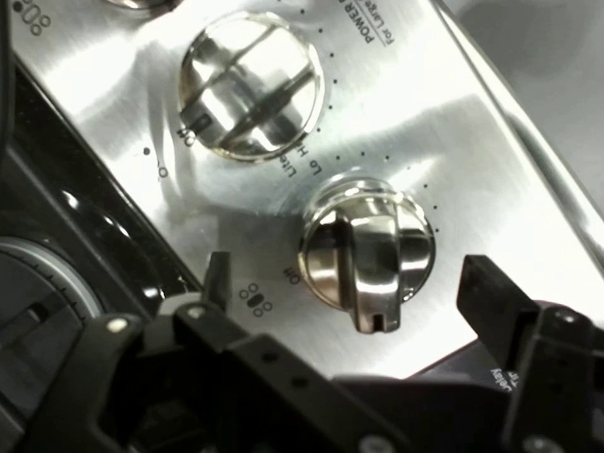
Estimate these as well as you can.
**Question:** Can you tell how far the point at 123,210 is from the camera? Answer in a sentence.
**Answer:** In camera coordinates, the point at 123,210 has a depth of 20 centimeters.

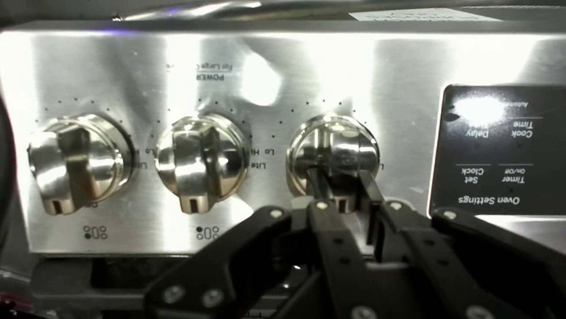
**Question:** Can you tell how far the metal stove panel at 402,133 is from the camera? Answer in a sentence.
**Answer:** In camera coordinates, the metal stove panel at 402,133 has a depth of 19 centimeters.

